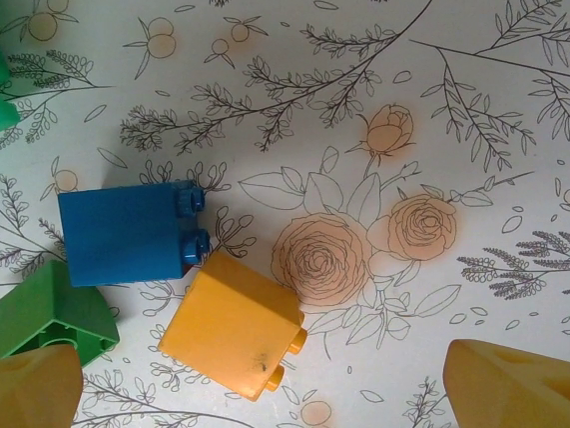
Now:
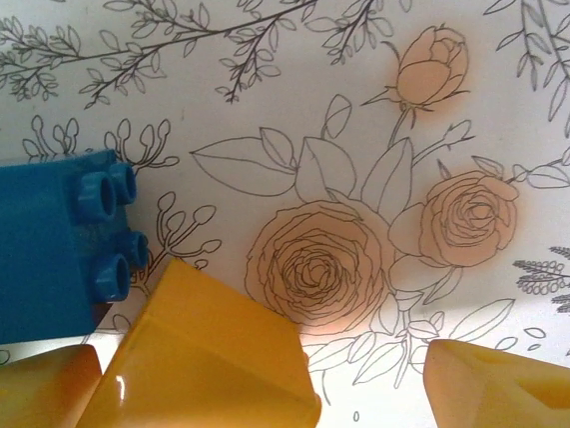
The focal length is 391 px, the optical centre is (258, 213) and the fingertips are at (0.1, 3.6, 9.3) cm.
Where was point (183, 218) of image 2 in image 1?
[232, 223]
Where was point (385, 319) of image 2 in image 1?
[367, 296]
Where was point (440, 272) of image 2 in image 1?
[404, 263]
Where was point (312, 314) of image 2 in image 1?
[316, 290]
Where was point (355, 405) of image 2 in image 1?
[349, 361]
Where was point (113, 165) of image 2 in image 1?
[193, 188]
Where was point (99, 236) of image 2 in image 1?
[186, 226]
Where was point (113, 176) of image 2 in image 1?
[193, 194]
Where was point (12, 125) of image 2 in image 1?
[134, 165]
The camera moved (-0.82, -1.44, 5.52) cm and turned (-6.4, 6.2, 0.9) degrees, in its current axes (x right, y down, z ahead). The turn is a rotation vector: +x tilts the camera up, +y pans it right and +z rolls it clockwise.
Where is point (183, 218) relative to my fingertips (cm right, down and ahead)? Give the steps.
In image 1: (232, 223)
Lens distortion: small
Corrected for the turn = (232, 223) rotated by (6.4, -6.2, -0.9) degrees = (189, 180)
Parallax in y = 180 − 218 = -38 px
Pixels from centre = 180 − 213 = -33 px
Depth = (focal length × move down − pixels from centre × move ahead) / parallax = (391 × (-1.44) − (-33) × 5.52) / (-38) = (-563.04 − (-182.16)) / (-38) = -380.88 / (-38) = 10.0 cm
Right of the camera = (x − centre x) × depth / focal length = (183 − 258) × 10.0 / 391 = -1.9 cm
Down from the camera = (y − centre y) × depth / focal length = (218 − 213) × 10.0 / 391 = 0.1 cm
Offset = (right, down, depth) − fingertips = (-1.9, 0.1, 10.0) − (0.1, 3.6, 9.3) = (-2.0, -3.5, 0.7) cm
Would the fingertips close on that exact spot? no
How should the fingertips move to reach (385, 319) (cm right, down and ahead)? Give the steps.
In image 1: (367, 296)
Lens distortion: small
Corrected for the turn = (367, 296) rotated by (6.4, -6.2, -0.9) degrees = (322, 248)
Parallax in y = 248 − 319 = -71 px
Pixels from centre = 248 − 213 = 35 px
Depth = (focal length × move down − pixels from centre × move ahead) / parallax = (391 × (-1.44) − 35 × 5.52) / (-71) = (-563.04 − 193.2) / (-71) = -756.24 / (-71) = 10.7 cm
Right of the camera = (x − centre x) × depth / focal length = (385 − 258) × 10.7 / 391 = 3.5 cm
Down from the camera = (y − centre y) × depth / focal length = (319 − 213) × 10.7 / 391 = 2.9 cm
Offset = (right, down, depth) − fingertips = (3.5, 2.9, 10.7) − (0.1, 3.6, 9.3) = (3.4, -0.7, 1.4) cm
Would the fingertips close on that exact spot? maybe
